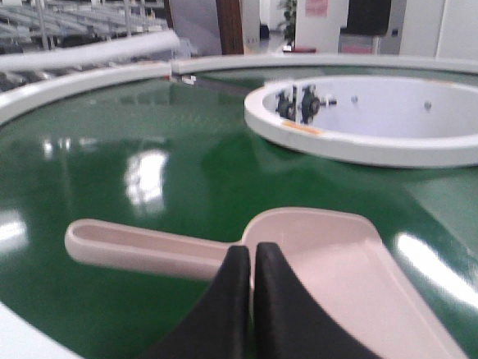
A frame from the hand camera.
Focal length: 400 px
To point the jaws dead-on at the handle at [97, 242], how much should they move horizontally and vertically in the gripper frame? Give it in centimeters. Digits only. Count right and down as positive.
(-10.1, 7.3)

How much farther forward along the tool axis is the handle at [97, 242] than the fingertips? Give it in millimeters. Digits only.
136

